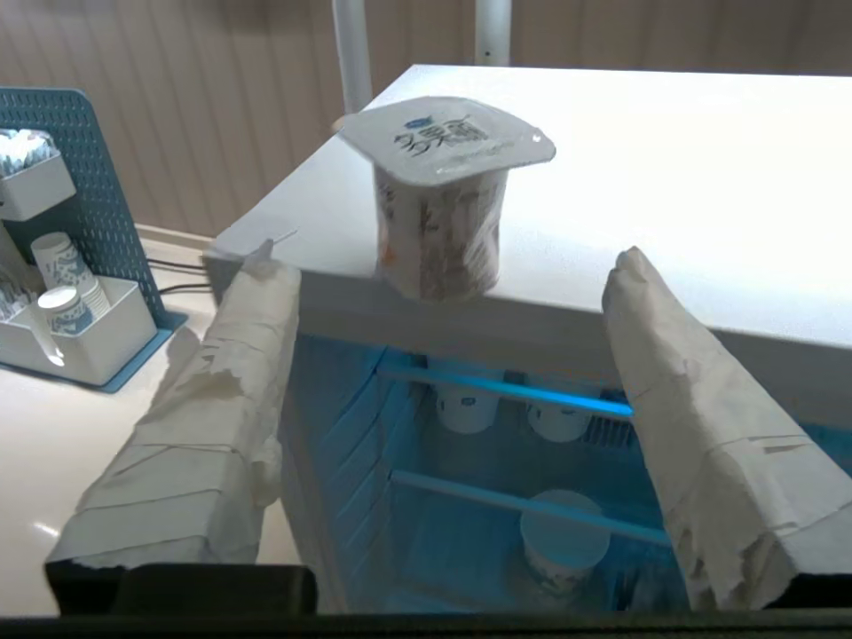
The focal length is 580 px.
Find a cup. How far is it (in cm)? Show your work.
Pixel: (67, 311)
Endpoints: (55, 289), (78, 334)
Size in the image = √((78 − 55)² + (334 − 289)²) = 51 px
True size ≈ 7.4 cm
Depth = focal length × true size ÷ size in the image = 580 × 7.4 ÷ 51 = 84.2 cm
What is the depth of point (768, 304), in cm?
20.7
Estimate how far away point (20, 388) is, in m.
0.907
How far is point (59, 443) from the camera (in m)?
0.806
